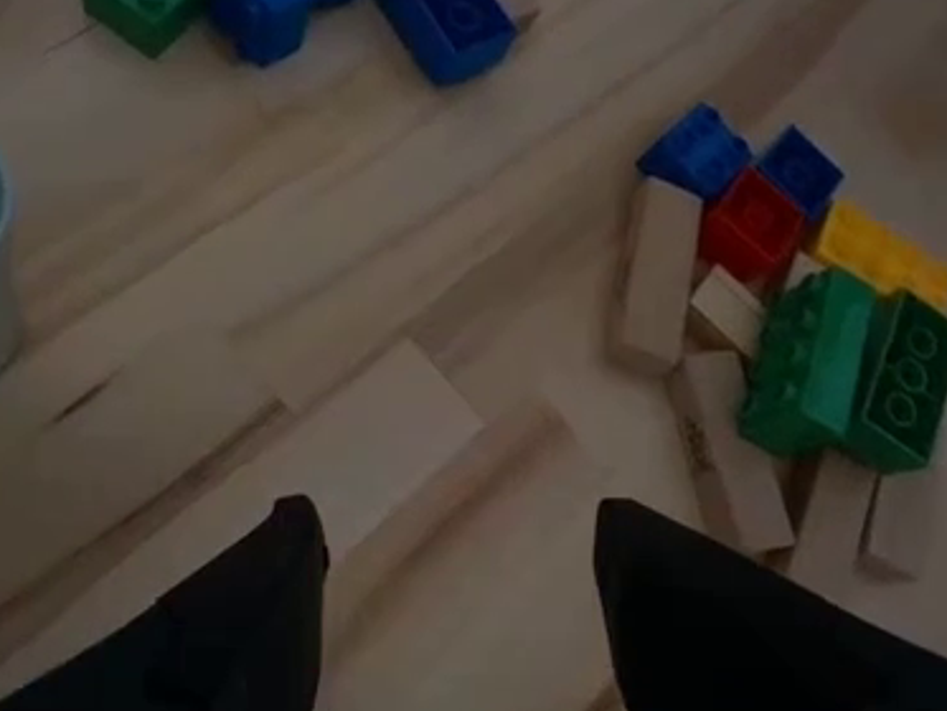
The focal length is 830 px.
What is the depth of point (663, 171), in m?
0.332
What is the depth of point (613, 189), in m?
0.337
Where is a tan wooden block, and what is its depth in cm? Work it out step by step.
Position in the image: (735, 468)
Edge pixels: (690, 464), (756, 447)
Span in the image = sqrt((756 - 690)^2 + (464 - 447)^2) = 68 px
Actual span ≈ 2.5 cm
Depth = focal length * actual span / span in the image = 830 * 2.5 / 68 = 30.5 cm
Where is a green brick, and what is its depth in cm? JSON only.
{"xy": [915, 341], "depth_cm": 31.4}
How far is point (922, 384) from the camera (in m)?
0.303
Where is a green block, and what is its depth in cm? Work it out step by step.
Position in the image: (813, 331)
Edge pixels: (783, 456), (835, 270)
Span in the image = sqrt((835 - 783)^2 + (456 - 270)^2) = 193 px
Actual span ≈ 7.0 cm
Depth = focal length * actual span / span in the image = 830 * 7.0 / 193 = 30.1 cm
